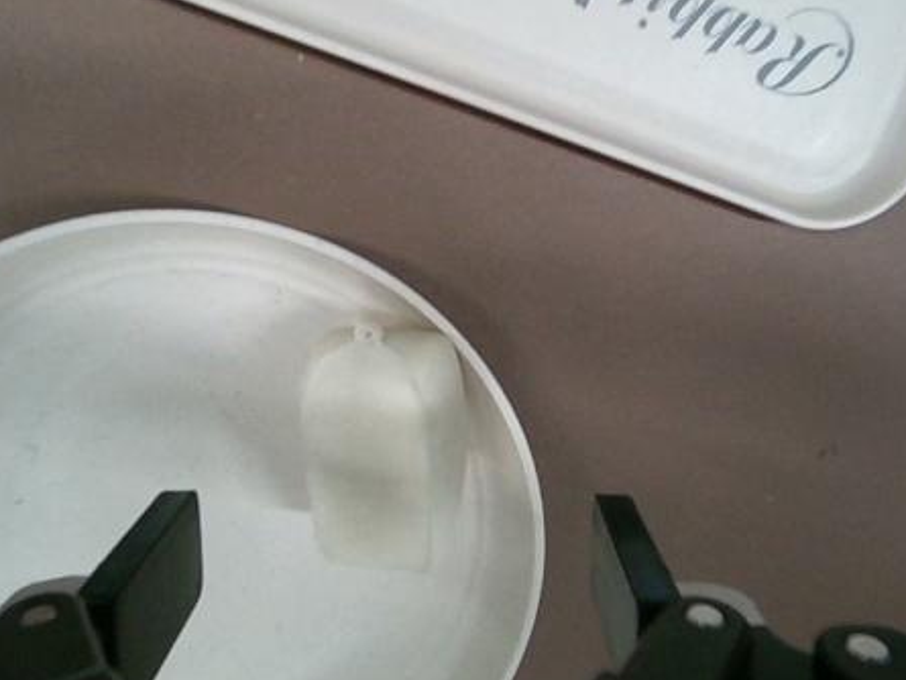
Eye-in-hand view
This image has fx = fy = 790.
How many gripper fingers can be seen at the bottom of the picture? There are two gripper fingers.
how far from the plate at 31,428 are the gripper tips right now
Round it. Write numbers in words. five inches
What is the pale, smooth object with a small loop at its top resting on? A round white dish
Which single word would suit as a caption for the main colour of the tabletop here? Brown
